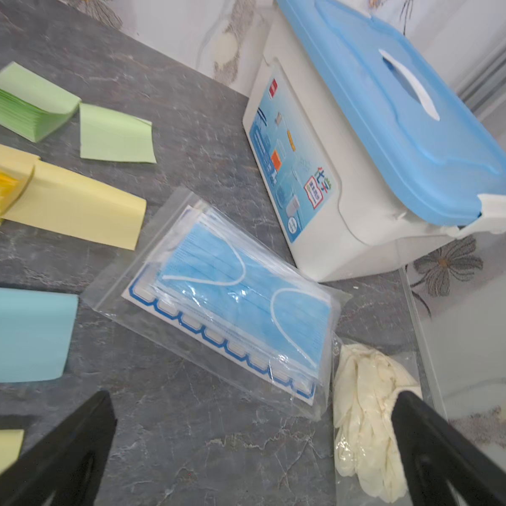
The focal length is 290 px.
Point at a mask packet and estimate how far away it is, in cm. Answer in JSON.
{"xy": [234, 302], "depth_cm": 29.9}
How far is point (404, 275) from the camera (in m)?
0.475
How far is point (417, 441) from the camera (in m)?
0.086
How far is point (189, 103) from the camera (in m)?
0.481
